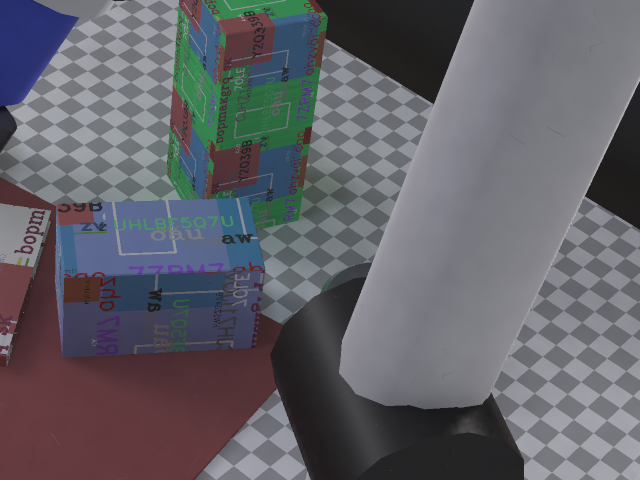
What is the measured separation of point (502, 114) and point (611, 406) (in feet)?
1.497

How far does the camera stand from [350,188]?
4.105ft

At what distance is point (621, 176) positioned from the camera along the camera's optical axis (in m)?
1.298

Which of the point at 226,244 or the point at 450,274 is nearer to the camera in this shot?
the point at 450,274

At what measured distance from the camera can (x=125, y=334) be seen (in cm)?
108.7

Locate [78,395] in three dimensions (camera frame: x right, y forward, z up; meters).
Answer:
(-0.151, 1.070, -0.097)

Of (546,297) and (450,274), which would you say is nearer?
(450,274)

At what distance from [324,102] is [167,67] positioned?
0.125m

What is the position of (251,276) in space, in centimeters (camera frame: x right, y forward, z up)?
(-4.3, 107.1, -2.3)

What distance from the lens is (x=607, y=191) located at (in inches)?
51.73

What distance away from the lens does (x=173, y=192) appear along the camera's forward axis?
1.225m

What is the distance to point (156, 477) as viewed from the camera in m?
1.030

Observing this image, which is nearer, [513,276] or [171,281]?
[513,276]

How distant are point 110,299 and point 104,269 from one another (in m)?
0.022

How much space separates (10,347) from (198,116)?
199 mm

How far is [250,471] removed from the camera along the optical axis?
1045mm

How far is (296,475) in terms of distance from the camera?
1047 millimetres
